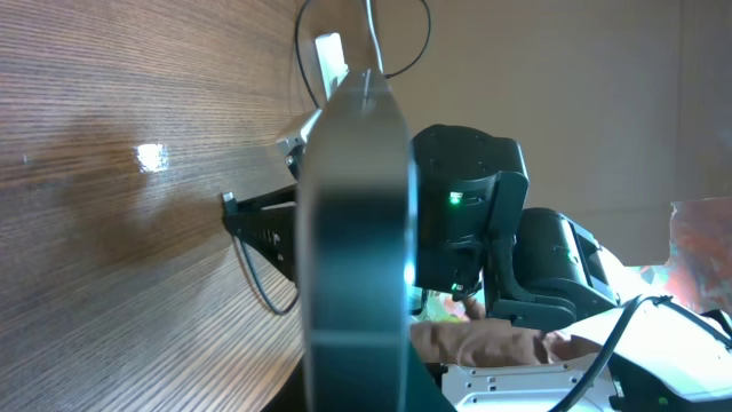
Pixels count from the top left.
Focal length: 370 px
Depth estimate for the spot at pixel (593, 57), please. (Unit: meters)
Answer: 0.823 m
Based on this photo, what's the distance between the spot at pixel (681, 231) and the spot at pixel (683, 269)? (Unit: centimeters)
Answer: 22.2 cm
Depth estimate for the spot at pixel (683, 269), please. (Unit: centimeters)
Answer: 212.6 cm
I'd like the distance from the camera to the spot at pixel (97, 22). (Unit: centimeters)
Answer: 21.6 cm
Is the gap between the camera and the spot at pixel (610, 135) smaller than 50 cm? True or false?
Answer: false
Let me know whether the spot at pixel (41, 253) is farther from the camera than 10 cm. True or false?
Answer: true
